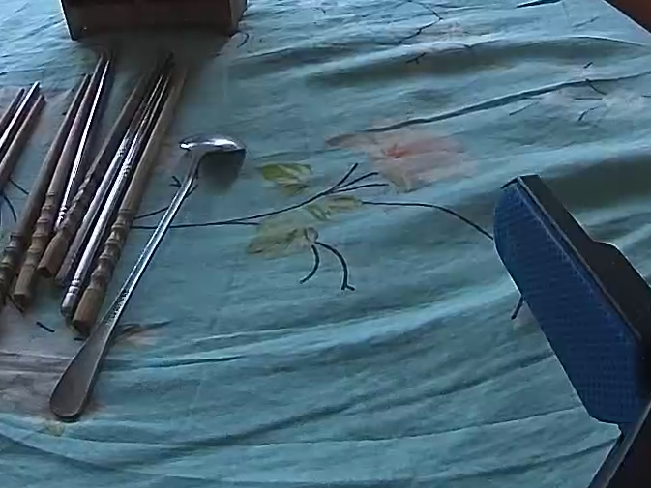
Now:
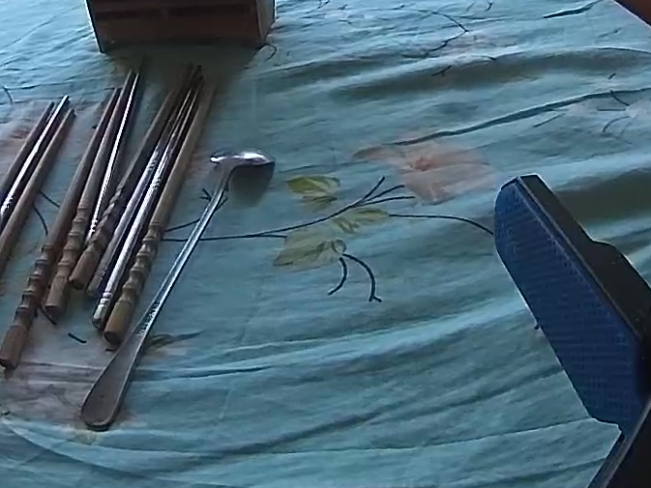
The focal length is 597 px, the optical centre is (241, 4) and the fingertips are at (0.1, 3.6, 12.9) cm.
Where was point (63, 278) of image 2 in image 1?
[31, 266]
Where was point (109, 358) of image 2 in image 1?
[78, 348]
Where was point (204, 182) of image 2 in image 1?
[174, 169]
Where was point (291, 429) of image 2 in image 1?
[265, 420]
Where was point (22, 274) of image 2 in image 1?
out of view
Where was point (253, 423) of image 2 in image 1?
[226, 414]
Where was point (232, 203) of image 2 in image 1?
[203, 190]
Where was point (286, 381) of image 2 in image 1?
[259, 371]
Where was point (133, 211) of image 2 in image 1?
[102, 197]
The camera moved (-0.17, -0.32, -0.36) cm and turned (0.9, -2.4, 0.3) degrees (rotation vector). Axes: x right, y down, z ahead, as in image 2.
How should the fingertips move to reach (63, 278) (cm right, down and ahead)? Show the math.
Same point in image 1: (31, 266)
Lens distortion: too large to triangulate
Depth by eye ≈ 22.3 cm
Right of the camera ≈ -7.4 cm
Down from the camera ≈ 11.5 cm
Offset = (right, down, depth) - fingertips = (-7.4, 11.5, 22.3) - (0.1, 3.6, 12.9) = (-7.5, 7.9, 9.4) cm
Between the fingers? no
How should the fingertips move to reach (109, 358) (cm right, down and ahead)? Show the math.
Same point in image 1: (78, 348)
Lens distortion: too large to triangulate
Depth by eye ≈ 18.5 cm
Right of the camera ≈ -4.8 cm
Down from the camera ≈ 12.9 cm
Offset = (right, down, depth) - fingertips = (-4.8, 12.9, 18.5) - (0.1, 3.6, 12.9) = (-4.9, 9.3, 5.6) cm
Between the fingers? no
